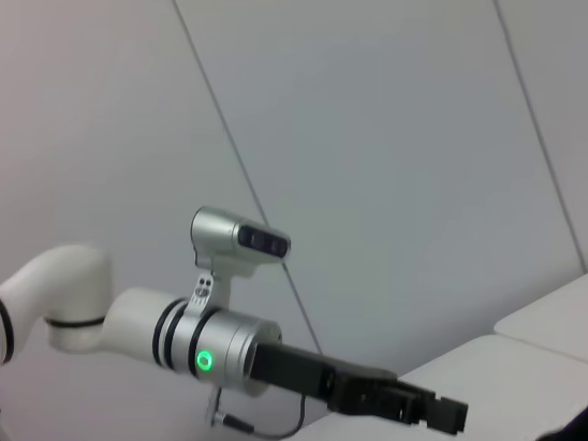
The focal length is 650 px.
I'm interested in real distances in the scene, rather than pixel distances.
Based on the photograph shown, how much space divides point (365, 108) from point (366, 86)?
28mm

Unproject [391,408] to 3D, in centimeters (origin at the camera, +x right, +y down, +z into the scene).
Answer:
(7.3, 14.1, 48.7)

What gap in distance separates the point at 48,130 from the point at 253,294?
314 millimetres

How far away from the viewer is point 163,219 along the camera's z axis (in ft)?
2.622

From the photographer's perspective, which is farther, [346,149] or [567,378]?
[346,149]

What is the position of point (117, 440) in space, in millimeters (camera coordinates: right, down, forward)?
(-220, 275, 817)

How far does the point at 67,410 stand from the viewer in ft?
2.622

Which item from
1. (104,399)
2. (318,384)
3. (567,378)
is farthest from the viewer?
(104,399)

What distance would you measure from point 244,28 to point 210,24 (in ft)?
0.131

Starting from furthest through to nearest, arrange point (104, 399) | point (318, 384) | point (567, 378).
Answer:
point (104, 399) → point (567, 378) → point (318, 384)

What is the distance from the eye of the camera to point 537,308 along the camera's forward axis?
0.867 metres

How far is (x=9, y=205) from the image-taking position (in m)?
0.757

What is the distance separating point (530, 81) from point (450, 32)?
13.2cm

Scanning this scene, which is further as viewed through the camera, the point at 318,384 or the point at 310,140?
the point at 310,140

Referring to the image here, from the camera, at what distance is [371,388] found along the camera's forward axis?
1.578 ft

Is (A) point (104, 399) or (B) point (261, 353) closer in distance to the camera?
(B) point (261, 353)

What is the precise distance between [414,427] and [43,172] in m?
0.507

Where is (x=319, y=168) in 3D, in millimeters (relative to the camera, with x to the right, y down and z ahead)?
(32, -66, 834)

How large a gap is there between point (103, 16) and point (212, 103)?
15.5 centimetres

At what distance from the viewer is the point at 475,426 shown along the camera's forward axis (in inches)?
25.64

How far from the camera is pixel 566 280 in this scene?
3.040ft

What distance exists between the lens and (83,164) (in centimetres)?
77.1

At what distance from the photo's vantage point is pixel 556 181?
0.906m
